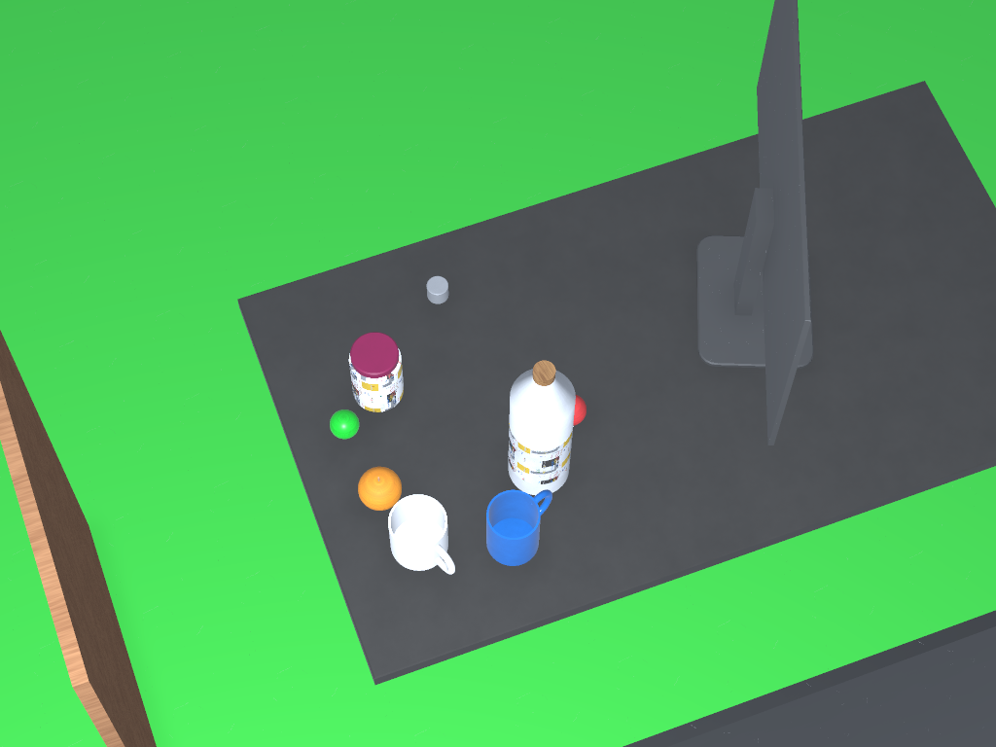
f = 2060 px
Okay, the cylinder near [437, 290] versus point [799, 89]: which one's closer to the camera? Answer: point [799, 89]
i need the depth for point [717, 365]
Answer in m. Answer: 3.03 m
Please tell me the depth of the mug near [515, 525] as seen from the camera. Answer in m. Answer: 2.92 m
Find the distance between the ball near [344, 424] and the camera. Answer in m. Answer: 2.95 m
